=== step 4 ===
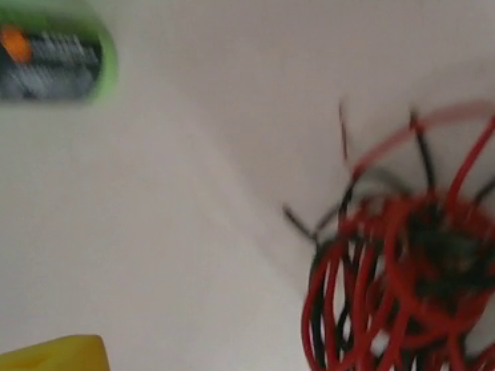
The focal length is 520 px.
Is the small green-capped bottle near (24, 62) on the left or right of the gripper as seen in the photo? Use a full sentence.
To bring the tool in line with the small green-capped bottle near (24, 62), nudge it left.

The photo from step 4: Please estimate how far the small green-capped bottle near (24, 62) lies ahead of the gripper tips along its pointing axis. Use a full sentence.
Counting only the direction the gripper points, the small green-capped bottle near (24, 62) is ahead of the jaw tips by 0.179 m.

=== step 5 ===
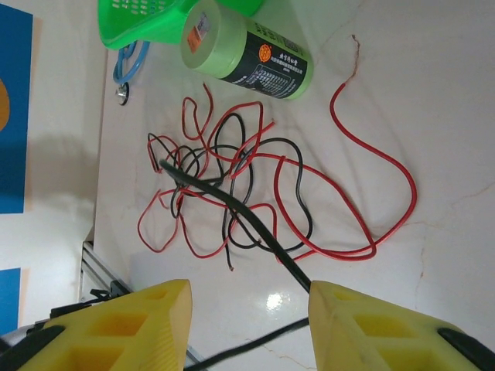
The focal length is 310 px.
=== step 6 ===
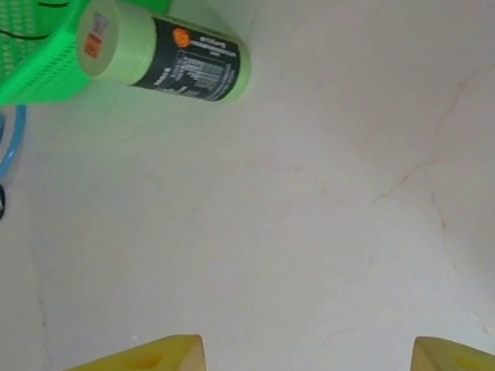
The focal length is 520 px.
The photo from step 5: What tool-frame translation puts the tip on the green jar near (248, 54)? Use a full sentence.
Expressed in the hand's own frame, the displacement to the green jar near (248, 54) is 0.002 m to the left, 0.059 m up and 0.169 m forward.

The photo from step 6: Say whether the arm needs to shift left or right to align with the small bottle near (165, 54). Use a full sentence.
Relative to my fingers, the small bottle near (165, 54) is on my left.

